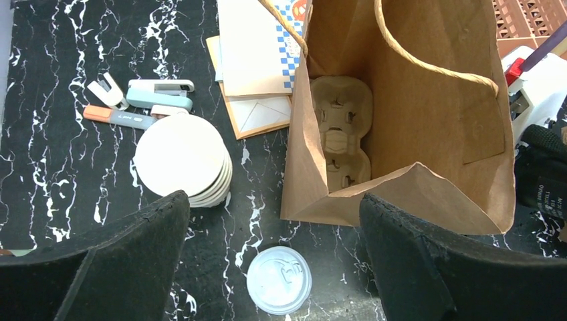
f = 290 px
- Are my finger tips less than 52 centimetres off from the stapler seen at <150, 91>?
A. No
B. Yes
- B
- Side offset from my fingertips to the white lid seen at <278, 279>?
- Right: 0.3 centimetres.
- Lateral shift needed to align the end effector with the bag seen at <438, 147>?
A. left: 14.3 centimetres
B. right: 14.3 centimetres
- B
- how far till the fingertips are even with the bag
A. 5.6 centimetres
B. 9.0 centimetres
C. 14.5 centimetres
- B
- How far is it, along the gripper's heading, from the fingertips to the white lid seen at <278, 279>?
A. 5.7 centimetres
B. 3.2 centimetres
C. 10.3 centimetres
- A
